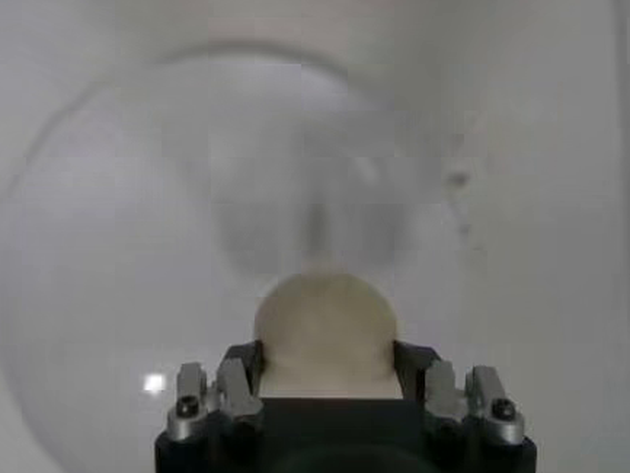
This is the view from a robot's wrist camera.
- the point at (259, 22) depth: 36.4 centimetres
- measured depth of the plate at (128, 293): 32.6 centimetres
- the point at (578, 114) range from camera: 41.3 centimetres
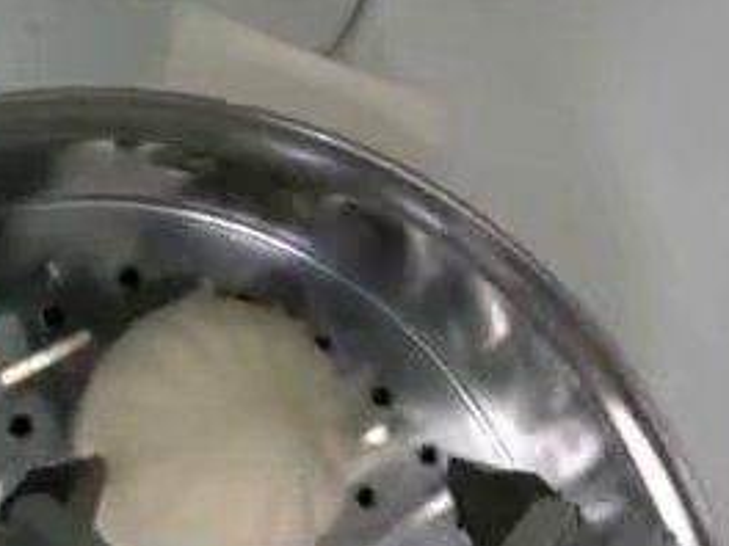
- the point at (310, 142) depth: 21.9 centimetres
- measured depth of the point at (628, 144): 54.2 centimetres
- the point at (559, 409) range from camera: 24.8 centimetres
